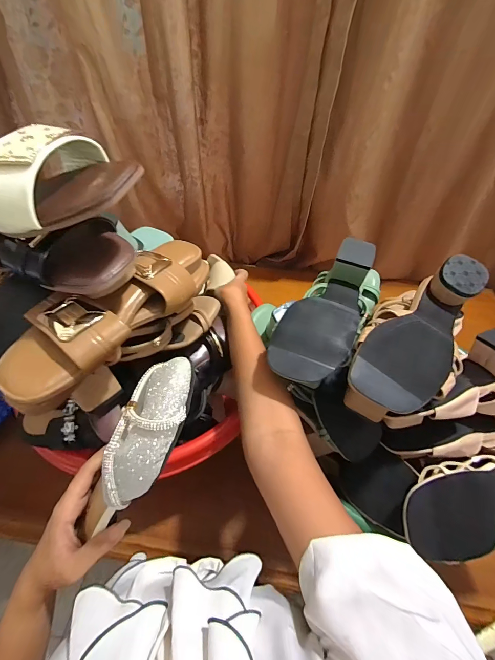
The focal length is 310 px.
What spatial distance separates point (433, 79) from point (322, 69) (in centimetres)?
21.3

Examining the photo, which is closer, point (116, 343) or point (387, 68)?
point (116, 343)

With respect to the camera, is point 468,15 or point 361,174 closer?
point 468,15

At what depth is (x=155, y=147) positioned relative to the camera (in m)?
0.74

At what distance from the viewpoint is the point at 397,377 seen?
31.5 cm

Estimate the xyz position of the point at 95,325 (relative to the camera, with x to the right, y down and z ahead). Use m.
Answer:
(-0.138, -0.005, 0.277)

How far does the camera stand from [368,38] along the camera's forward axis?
50.2 cm

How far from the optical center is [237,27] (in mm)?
518

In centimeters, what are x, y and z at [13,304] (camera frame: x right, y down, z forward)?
(-27.9, -3.2, 35.9)

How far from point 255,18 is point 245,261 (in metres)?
0.65

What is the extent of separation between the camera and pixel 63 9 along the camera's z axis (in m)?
0.52

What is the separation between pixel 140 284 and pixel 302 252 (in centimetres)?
75.5

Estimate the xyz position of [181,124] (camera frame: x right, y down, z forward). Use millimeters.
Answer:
(-146, -455, 648)

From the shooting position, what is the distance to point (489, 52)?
1.674 ft

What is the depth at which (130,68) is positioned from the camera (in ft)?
1.97

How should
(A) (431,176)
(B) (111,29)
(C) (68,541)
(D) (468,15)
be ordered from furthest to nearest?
1. (A) (431,176)
2. (B) (111,29)
3. (D) (468,15)
4. (C) (68,541)

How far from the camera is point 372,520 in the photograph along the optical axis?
1.392 ft

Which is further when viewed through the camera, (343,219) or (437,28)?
(343,219)

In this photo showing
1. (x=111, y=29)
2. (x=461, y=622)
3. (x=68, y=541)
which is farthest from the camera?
(x=111, y=29)

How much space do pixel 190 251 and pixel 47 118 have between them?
2.113 ft

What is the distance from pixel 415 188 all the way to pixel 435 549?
27.86 inches

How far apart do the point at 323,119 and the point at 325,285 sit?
386mm

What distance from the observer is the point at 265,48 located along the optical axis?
551mm
